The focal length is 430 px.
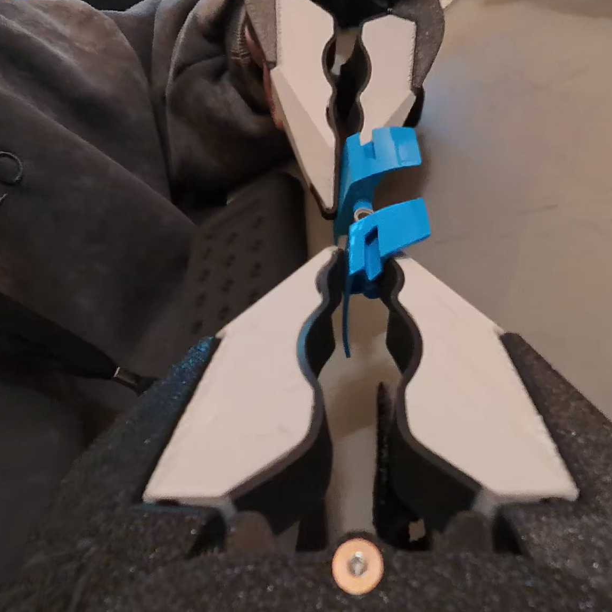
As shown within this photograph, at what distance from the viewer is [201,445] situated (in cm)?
7.4

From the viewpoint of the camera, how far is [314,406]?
0.08 m

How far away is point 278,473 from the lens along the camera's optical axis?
2.70 inches

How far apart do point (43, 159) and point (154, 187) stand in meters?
0.08

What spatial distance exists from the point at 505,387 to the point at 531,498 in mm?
22

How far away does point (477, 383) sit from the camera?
7.9 centimetres

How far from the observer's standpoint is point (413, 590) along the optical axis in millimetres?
49

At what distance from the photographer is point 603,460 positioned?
0.06m

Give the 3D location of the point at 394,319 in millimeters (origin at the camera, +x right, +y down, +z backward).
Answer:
(22, 3, -101)

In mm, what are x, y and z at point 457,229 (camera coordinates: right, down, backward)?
(80, -40, -212)

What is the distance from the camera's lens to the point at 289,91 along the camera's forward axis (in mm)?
170

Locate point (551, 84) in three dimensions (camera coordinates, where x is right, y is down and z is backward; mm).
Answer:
(136, -123, -216)

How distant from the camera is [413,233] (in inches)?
4.66

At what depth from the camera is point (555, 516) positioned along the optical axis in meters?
0.06
